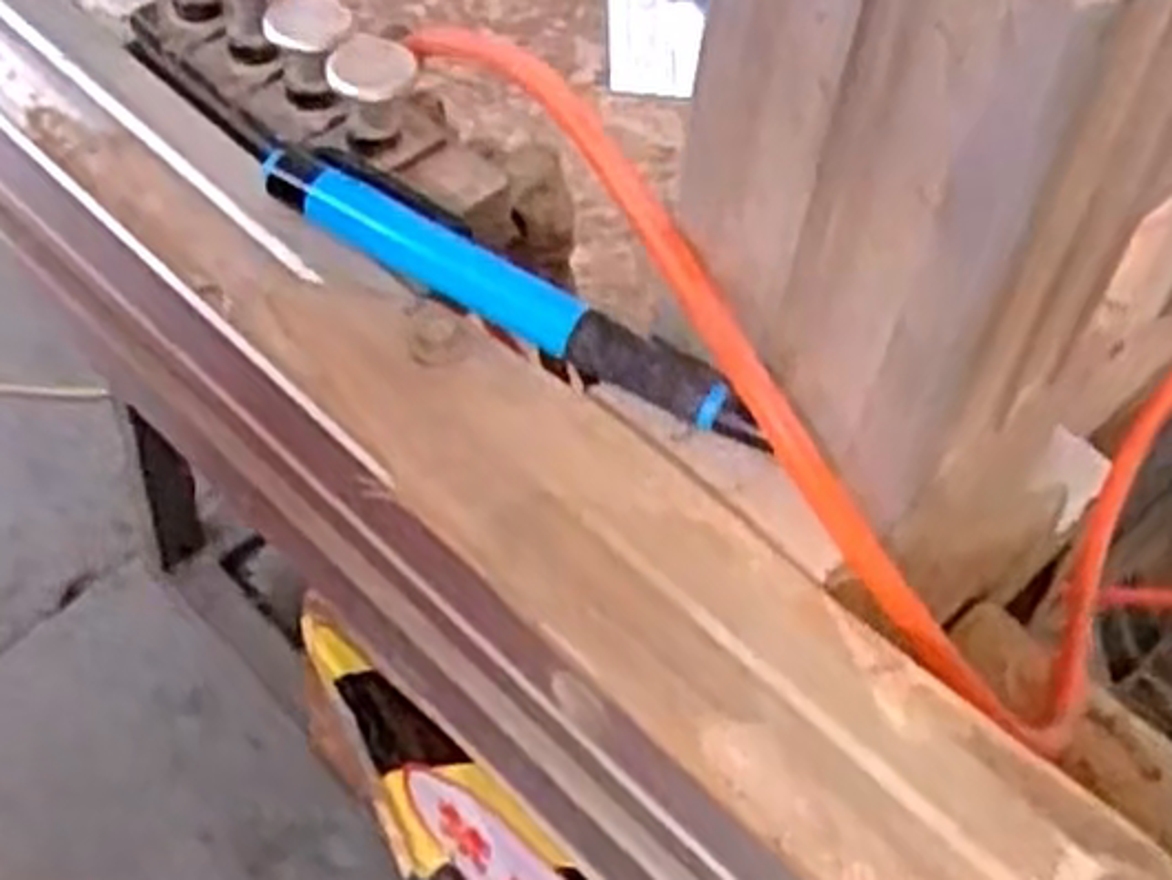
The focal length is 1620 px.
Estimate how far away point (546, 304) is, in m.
0.317
